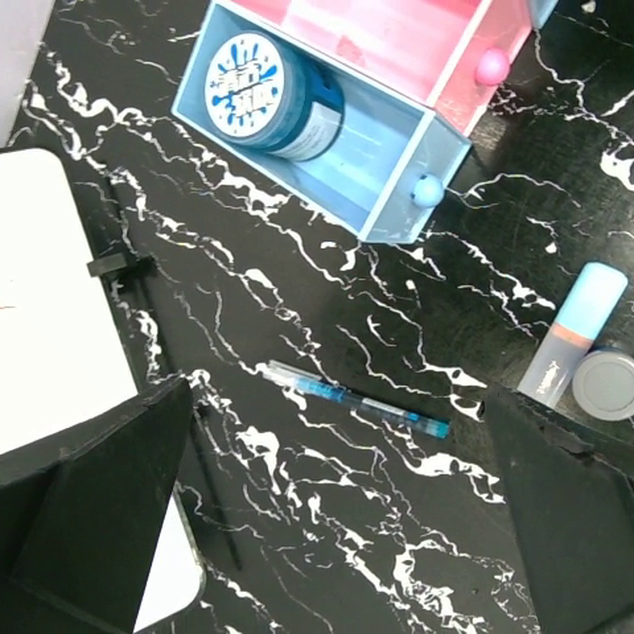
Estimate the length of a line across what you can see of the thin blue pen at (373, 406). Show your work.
Physical size ≈ 13.9 cm
Edge pixels: (270, 370), (447, 433)
Size in the image = √((447 - 270)² + (433 - 370)²) = 188 px
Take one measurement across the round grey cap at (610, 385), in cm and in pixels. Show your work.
Physical size ≈ 3.2 cm
Edge pixels: (594, 417), (625, 356)
Size in the image = √((625 - 594)² + (417 - 356)²) = 68 px
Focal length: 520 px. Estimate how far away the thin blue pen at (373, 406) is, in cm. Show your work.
Depth = focal length · physical size / size in the image = 520 · 13.9 / 188 = 38.4 cm
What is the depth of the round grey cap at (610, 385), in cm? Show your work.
Depth = focal length · physical size / size in the image = 520 · 3.2 / 68 = 24.5 cm
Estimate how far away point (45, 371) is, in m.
0.412
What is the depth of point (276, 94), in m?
0.295
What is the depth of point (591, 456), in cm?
8.9
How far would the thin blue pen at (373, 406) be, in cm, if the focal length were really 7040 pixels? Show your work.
Depth = focal length · physical size / size in the image = 7040 · 13.9 / 188 = 520.5 cm
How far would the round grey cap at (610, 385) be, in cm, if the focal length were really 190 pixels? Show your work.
Depth = focal length · physical size / size in the image = 190 · 3.2 / 68 = 8.9 cm
